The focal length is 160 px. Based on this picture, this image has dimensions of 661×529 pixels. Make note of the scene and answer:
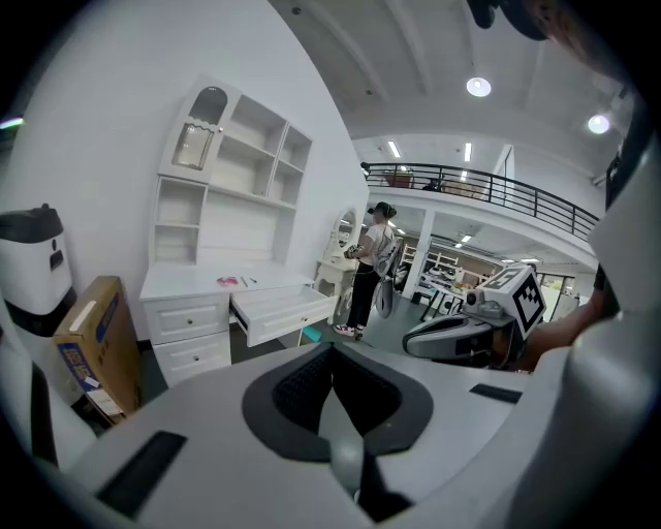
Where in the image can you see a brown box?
(97, 347)

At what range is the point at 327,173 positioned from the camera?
1.75m

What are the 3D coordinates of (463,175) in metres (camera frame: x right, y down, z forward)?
(3.580, -2.441, 3.068)

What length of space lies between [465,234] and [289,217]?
229.84 inches

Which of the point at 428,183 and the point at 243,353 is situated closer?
the point at 243,353

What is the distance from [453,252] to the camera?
15.041 feet

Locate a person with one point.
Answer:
(374,263)

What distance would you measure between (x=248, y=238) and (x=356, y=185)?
6.101 ft

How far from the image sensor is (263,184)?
1.05 m

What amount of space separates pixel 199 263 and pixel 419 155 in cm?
585.1

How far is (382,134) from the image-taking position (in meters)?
3.64

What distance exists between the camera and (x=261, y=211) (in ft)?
4.20

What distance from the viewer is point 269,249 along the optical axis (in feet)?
4.77

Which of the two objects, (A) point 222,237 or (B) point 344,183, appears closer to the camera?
(A) point 222,237

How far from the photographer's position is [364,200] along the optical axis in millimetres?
2615

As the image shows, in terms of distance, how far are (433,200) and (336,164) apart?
10.525 ft

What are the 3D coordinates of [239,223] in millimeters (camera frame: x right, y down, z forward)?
(-742, -351, 1163)

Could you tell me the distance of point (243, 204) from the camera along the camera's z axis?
3.717 feet

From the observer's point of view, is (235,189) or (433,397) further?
(235,189)
